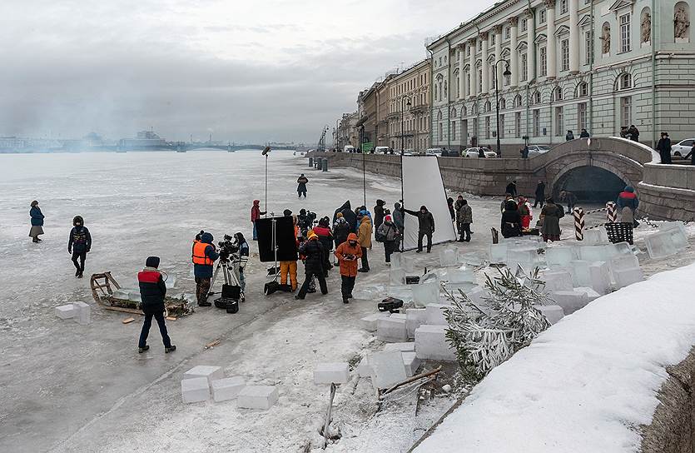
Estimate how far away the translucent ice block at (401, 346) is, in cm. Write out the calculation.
Edges: (383, 347), (415, 346)
Physical span ≈ 38.6 cm
Apparent span = sqrt((415 - 383)^2 + (347 - 346)^2) = 32 px
Focal length ≈ 630 px
Distance from the camera = focal length * physical span / apparent span = 630 * 38.6 / 32 = 759.9 cm
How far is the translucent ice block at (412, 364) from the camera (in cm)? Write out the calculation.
Edges: (405, 351), (411, 377)
Physical span ≈ 29.4 cm
Apparent span = sqrt((411 - 405)^2 + (377 - 351)^2) = 27 px
Distance from the camera = focal length * physical span / apparent span = 630 * 29.4 / 27 = 686.0 cm
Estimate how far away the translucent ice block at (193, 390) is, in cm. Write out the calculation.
Edges: (180, 390), (210, 390)
Physical span ≈ 33.3 cm
Apparent span = 210 - 180 = 30 px
Distance from the camera = focal length * physical span / apparent span = 630 * 33.3 / 30 = 699.3 cm
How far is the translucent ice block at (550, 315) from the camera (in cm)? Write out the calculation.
Edges: (541, 305), (555, 323)
Physical span ≈ 25.8 cm
Apparent span = sqrt((555 - 541)^2 + (323 - 305)^2) = 23 px
Distance from the camera = focal length * physical span / apparent span = 630 * 25.8 / 23 = 706.7 cm
